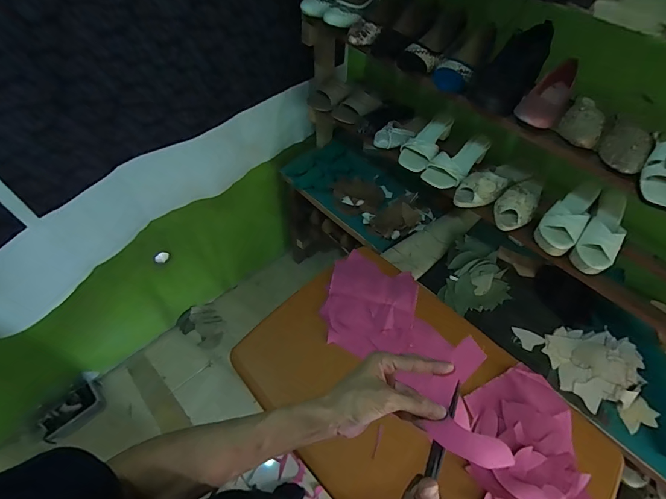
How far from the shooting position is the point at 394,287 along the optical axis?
2.861 ft

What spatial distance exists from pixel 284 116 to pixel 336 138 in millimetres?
218

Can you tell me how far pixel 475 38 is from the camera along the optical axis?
77.2cm

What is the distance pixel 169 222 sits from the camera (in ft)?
3.733

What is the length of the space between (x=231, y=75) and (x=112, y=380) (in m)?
1.239

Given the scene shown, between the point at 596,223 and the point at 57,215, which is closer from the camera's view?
the point at 596,223

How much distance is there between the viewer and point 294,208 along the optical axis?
1.511 m

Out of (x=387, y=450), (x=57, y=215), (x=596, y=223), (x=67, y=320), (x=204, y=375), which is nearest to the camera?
(x=387, y=450)

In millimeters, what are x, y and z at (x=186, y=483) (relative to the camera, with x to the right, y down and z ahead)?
(-150, 240, 359)

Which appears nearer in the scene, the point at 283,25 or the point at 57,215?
the point at 57,215

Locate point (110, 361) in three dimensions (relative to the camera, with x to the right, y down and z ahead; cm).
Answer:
(-91.2, 45.8, 143.8)

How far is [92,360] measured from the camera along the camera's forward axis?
1382mm

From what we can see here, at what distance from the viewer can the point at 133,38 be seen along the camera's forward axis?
69.4 centimetres

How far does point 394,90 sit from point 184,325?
1283 mm

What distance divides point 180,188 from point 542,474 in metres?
1.146

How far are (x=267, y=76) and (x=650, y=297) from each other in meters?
1.283

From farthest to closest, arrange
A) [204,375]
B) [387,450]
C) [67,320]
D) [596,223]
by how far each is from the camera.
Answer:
[204,375]
[67,320]
[596,223]
[387,450]

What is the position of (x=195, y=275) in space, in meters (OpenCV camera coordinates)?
(-0.560, 0.107, 1.434)

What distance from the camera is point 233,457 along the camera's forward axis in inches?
14.67

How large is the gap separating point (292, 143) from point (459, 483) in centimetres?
112.3

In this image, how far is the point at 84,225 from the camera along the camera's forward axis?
0.926 metres

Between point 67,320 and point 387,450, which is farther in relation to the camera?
point 67,320

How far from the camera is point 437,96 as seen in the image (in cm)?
118.8
